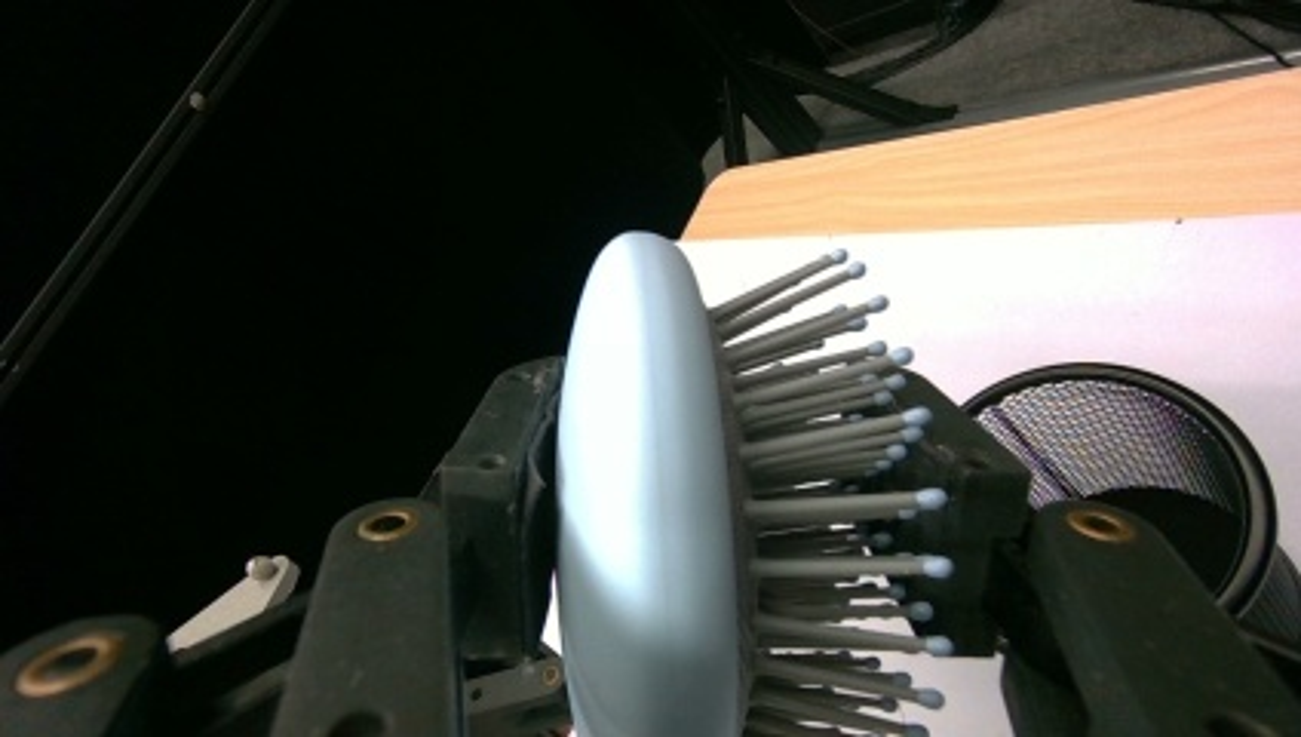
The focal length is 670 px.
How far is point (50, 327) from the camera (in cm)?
86.6
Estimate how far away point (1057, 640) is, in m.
0.061
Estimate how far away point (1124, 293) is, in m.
0.301
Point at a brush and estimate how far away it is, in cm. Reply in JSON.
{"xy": [744, 437], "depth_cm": 9.0}
